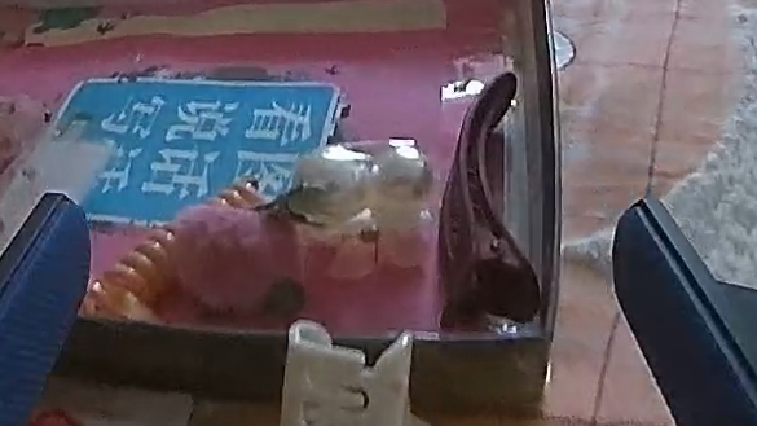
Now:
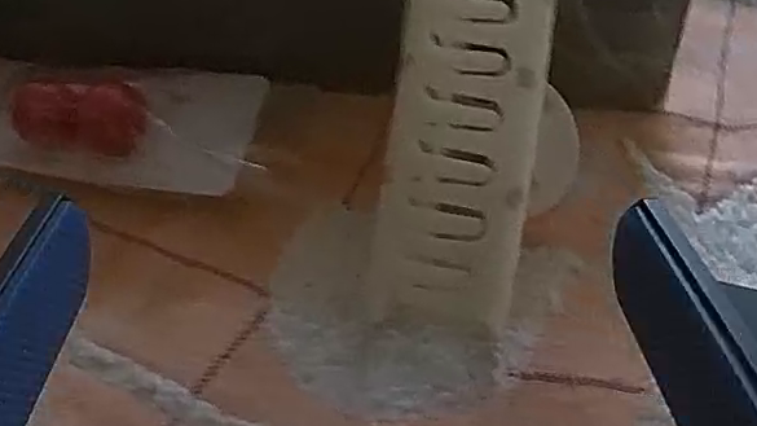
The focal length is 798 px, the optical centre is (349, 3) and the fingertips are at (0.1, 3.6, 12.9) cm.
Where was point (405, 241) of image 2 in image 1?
out of view
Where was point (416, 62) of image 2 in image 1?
out of view
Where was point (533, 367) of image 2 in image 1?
out of view
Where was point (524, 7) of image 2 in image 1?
[376, 399]
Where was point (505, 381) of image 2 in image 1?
out of view
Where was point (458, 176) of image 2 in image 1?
out of view
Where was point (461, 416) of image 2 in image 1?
out of view
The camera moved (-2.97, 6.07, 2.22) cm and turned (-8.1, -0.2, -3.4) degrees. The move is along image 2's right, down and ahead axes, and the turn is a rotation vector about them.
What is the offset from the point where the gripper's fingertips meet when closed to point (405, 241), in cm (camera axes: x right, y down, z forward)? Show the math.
Match in image 1: out of view, so can't triangulate
Estimated depth ≈ 13.7 cm
Right of the camera = (x − centre x) × depth ÷ focal length = (405 − 349) × 13.7 ÷ 798 = 1.0 cm
Down from the camera = (y − centre y) × depth ÷ focal length = (241 − 3) × 13.7 ÷ 798 = 4.1 cm
Offset = (right, down, depth) − fingertips = (1.0, 4.1, 13.7) − (0.1, 3.6, 12.9) = (0.9, 0.5, 0.8) cm
Between the fingers? maybe
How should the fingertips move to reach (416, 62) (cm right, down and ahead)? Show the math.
Match in image 1: out of view, so can't triangulate
Estimated depth ≈ 14.6 cm
Right of the camera = (x − centre x) × depth ÷ focal length = (416 − 349) × 14.6 ÷ 798 = 1.2 cm
Down from the camera = (y − centre y) × depth ÷ focal length = (62 − 3) × 14.6 ÷ 798 = 1.1 cm
Offset = (right, down, depth) − fingertips = (1.2, 1.1, 14.6) − (0.1, 3.6, 12.9) = (1.1, -2.5, 1.7) cm
Between the fingers? no
